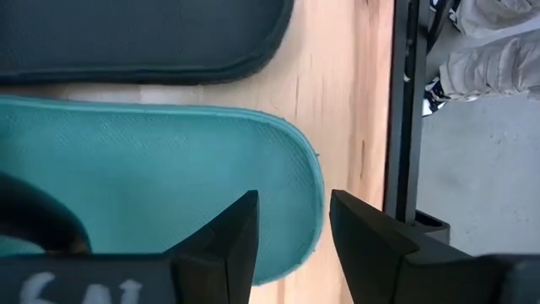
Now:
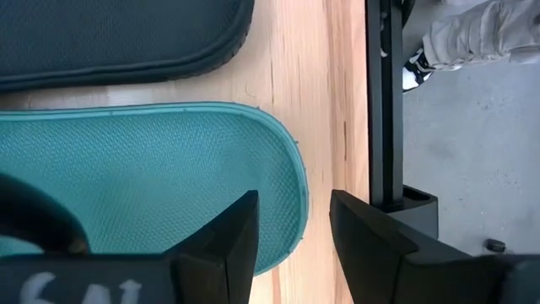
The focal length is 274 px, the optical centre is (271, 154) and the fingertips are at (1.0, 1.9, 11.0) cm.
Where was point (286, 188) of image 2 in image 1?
[302, 199]
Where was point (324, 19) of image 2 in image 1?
[352, 42]
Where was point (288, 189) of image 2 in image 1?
[304, 200]
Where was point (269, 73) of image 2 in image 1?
[295, 87]
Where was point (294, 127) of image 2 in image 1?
[316, 141]
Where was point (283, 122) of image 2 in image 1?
[306, 134]
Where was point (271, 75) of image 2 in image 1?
[296, 90]
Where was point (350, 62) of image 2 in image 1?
[374, 83]
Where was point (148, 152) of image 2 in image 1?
[175, 151]
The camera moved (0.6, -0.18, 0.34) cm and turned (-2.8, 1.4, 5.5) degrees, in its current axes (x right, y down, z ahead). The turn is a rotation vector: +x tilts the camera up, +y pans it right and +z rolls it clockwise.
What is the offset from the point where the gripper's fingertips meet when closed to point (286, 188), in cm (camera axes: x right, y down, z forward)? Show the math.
In image 1: (302, 199)
Lens distortion: small
With the camera's turn undone = (302, 199) rotated by (2.8, -1.4, -5.5) degrees = (299, 182)
Disparity in x = 299 - 286 = 13 px
Pixels from centre = 299 - 271 = 28 px
Depth = (focal length * move right - pixels from centre * move ahead) / disparity = (274 * 0.6 - 28 * 0.34) / 13 = (164.4 - 9.52) / 13 = 154.88 / 13 = 11.9 cm
Right of the camera = (x - centre x) * depth / focal length = (286 - 271) * 11.9 / 274 = 0.7 cm
Down from the camera = (y - centre y) * depth / focal length = (188 - 154) * 11.9 / 274 = 1.5 cm
Offset = (right, down, depth) - fingertips = (0.7, 1.5, 11.9) - (1.0, 1.9, 11.0) = (-0.3, -0.4, 0.9) cm
Is that point where the fingertips would close? maybe
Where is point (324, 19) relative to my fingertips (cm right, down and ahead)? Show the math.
In image 1: (352, 42)
Lens distortion: small
With the camera's turn undone = (352, 42) rotated by (2.8, -1.4, -5.5) degrees = (335, 20)
Disparity in x = 335 - 324 = 11 px
Pixels from centre = 335 - 271 = 64 px
Depth = (focal length * move right - pixels from centre * move ahead) / disparity = (274 * 0.6 - 64 * 0.34) / 11 = (164.4 - 21.76) / 11 = 142.64 / 11 = 13.0 cm
Right of the camera = (x - centre x) * depth / focal length = (324 - 271) * 13.0 / 274 = 2.5 cm
Down from the camera = (y - centre y) * depth / focal length = (19 - 154) * 13.0 / 274 = -6.4 cm
Offset = (right, down, depth) - fingertips = (2.5, -6.4, 13.0) - (1.0, 1.9, 11.0) = (1.5, -8.3, 2.0) cm
Is that point where the fingertips would close? no
